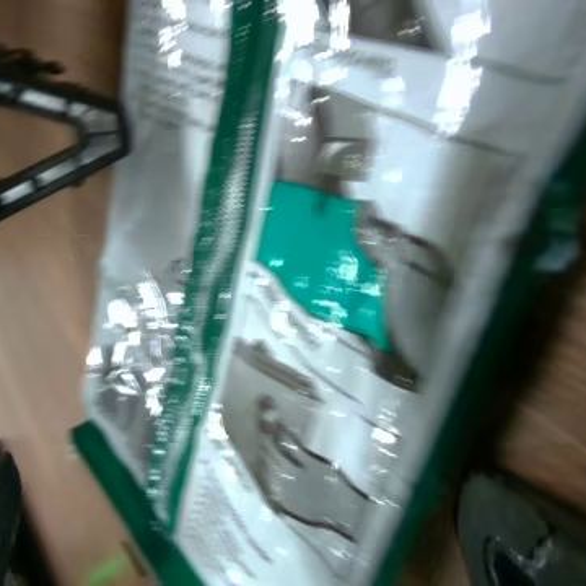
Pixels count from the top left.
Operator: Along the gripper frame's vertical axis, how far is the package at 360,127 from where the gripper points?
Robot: 59 mm up
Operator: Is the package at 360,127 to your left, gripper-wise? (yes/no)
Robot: no
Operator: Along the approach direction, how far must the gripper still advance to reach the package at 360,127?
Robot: 21 mm
